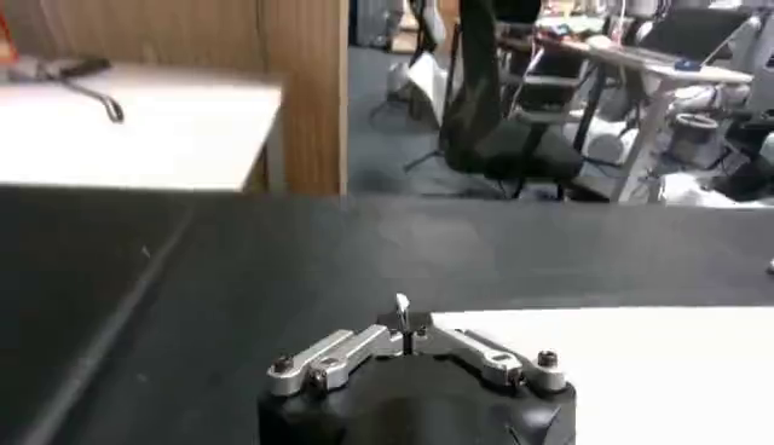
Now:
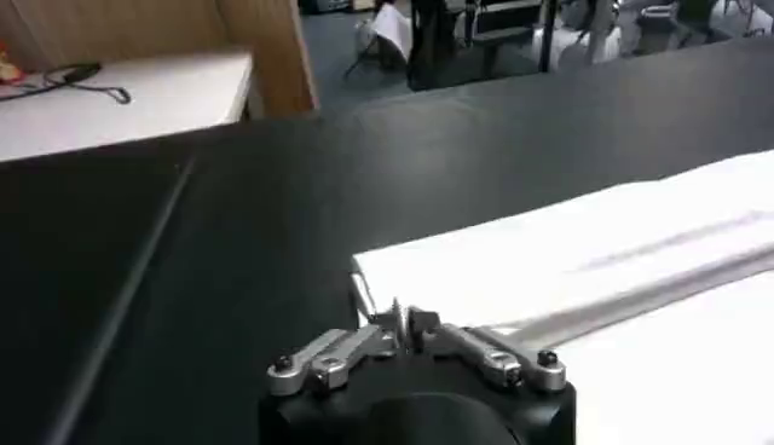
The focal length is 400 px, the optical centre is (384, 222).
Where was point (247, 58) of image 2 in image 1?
[277, 91]
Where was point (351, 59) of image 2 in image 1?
[380, 98]
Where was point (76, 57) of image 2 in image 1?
[89, 48]
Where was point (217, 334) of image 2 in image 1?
out of view
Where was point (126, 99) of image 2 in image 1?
[119, 118]
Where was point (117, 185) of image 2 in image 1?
[51, 267]
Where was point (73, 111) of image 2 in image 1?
[52, 118]
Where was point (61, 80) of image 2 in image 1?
[56, 73]
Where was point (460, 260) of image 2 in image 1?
out of view
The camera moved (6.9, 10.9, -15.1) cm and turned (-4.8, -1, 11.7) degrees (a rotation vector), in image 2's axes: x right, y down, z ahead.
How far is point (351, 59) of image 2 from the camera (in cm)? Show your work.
Same point in image 1: (380, 98)
Lens distortion: small
Corrected for the turn = (380, 98) rotated by (4.8, 1, -11.7) degrees = (358, 63)
Shift in x = 358 − 351 = 7 px, too small to triangulate
Estimated depth ≈ 371.0 cm
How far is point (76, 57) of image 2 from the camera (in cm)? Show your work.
Same point in image 1: (89, 48)
Lens distortion: small
Corrected for the turn = (89, 48) rotated by (4.8, 1, -11.7) degrees = (57, 75)
Shift in x = 57 − 76 = -19 px
Pixels from centre = 57 − 384 = -327 px
Depth = (focal length × move right − pixels from centre × move ahead) ÷ shift = (400 × 6.9 − (-327) × (-15.1)) ÷ (-19) = (2760 − 4937.7) ÷ (-19) = -2177.7 ÷ (-19) = 114.6 cm
